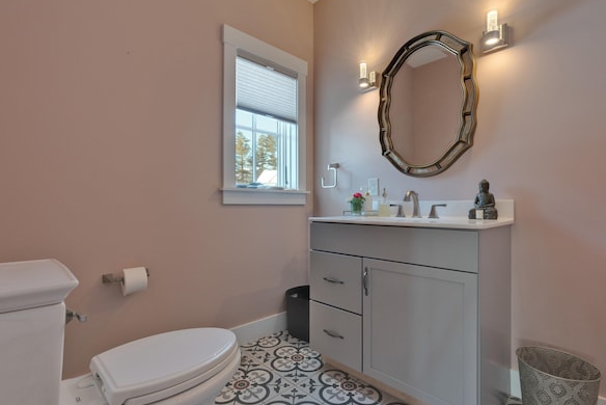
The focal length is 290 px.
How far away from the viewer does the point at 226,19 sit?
1.89m

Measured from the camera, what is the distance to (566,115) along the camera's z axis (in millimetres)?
1332

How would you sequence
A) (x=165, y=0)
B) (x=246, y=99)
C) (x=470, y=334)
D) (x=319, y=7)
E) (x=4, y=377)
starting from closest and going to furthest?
(x=4, y=377) < (x=470, y=334) < (x=165, y=0) < (x=246, y=99) < (x=319, y=7)

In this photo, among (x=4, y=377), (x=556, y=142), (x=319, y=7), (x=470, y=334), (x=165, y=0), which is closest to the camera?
(x=4, y=377)

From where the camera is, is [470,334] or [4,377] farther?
[470,334]

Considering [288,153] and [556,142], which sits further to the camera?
[288,153]

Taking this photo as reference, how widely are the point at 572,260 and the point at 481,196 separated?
44 centimetres

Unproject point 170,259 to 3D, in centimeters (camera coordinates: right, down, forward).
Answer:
(-75, 32, 164)

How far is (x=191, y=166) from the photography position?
1.72 m

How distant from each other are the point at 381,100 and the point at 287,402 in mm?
1826

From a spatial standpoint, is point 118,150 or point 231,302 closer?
point 118,150

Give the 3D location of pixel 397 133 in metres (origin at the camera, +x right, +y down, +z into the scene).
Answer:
(0.61, -0.44, 1.91)

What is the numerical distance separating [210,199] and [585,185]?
1857 mm

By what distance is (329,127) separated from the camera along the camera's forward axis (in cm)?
233

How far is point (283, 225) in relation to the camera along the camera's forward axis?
7.22 ft

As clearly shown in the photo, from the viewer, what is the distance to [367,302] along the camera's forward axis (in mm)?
1428

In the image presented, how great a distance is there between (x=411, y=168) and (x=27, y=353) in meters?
1.83

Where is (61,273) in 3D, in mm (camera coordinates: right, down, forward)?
(-636, 188, 762)

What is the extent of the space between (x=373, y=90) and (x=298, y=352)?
180 cm

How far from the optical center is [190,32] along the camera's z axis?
173cm

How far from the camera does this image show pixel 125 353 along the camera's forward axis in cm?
102

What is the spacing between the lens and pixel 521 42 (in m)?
1.45

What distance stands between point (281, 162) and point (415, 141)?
972 mm
